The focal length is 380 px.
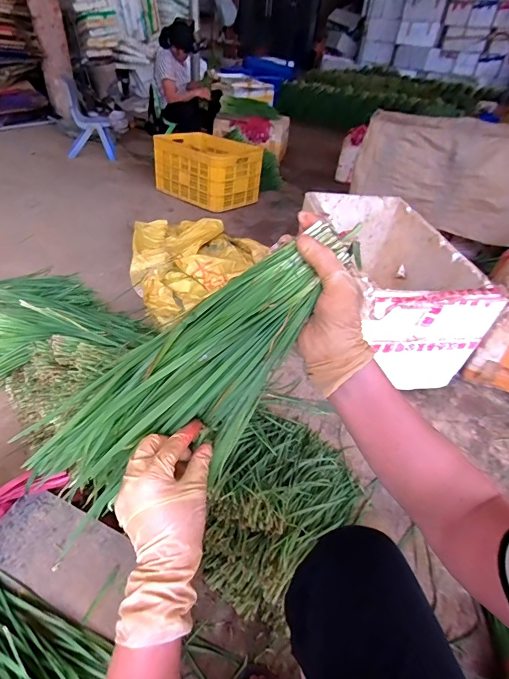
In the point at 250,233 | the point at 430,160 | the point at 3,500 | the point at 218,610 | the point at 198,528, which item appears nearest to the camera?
the point at 198,528

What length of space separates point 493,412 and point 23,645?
1.26 meters

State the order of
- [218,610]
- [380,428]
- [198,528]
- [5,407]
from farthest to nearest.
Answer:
[5,407] > [218,610] > [380,428] > [198,528]

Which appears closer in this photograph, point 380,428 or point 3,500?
point 380,428

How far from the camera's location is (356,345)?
12.92 inches

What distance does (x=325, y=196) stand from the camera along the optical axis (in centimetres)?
142.0

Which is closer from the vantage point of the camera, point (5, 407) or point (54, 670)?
point (54, 670)

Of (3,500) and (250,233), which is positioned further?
(250,233)

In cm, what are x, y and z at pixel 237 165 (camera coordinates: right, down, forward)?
(-9.8, -94.6, 214.9)

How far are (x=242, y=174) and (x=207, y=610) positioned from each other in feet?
6.80

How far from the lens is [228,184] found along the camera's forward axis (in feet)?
6.87

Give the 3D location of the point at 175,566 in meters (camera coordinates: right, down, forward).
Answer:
(-0.060, 0.174, 0.271)

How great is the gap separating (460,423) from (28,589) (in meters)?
1.13

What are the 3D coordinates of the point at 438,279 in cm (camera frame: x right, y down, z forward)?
(56.2, -17.9, 121.0)

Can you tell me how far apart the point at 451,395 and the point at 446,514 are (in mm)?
1008

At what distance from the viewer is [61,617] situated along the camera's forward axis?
411 millimetres

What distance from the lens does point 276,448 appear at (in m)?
0.82

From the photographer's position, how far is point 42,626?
397 mm

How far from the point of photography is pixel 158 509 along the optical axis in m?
0.28

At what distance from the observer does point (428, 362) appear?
3.662 feet

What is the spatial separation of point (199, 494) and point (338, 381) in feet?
0.51

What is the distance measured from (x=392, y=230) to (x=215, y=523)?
1177 mm

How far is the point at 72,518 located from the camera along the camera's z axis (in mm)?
495
